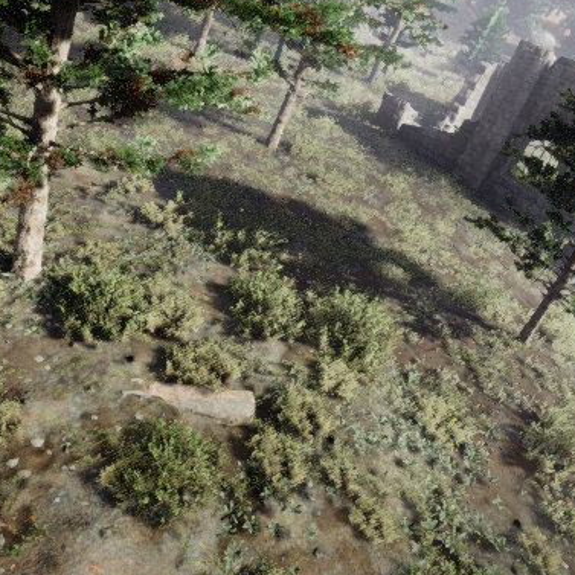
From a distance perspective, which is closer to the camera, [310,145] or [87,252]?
[87,252]

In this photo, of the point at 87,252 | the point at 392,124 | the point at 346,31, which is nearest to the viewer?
the point at 346,31

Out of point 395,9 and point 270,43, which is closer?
point 395,9

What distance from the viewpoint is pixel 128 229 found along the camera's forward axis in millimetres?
10090

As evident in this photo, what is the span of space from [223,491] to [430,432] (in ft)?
12.6

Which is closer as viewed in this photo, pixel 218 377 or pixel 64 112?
pixel 218 377

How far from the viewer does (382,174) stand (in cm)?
1785

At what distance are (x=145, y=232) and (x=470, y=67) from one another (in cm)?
4188

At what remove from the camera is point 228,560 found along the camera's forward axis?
5.72 meters

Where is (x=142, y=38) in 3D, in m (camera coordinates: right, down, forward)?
(-2.36, -4.12, 7.96)

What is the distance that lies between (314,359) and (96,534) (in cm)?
427

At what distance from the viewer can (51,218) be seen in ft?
31.6

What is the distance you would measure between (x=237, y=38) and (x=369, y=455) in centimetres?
2892

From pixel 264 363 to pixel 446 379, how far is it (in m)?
3.85

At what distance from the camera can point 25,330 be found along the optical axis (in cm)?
735

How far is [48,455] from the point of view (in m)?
5.95

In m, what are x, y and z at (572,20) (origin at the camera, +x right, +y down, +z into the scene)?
(39.61, -37.08, 61.64)

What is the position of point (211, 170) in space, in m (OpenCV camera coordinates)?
(-2.09, -3.34, 13.70)

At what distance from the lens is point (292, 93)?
15.8 meters

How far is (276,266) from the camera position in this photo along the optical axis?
10226mm

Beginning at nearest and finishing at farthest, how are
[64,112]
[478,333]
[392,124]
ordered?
[478,333]
[64,112]
[392,124]

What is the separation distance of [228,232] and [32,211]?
12.9ft

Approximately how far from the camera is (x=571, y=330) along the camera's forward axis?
42.2 feet
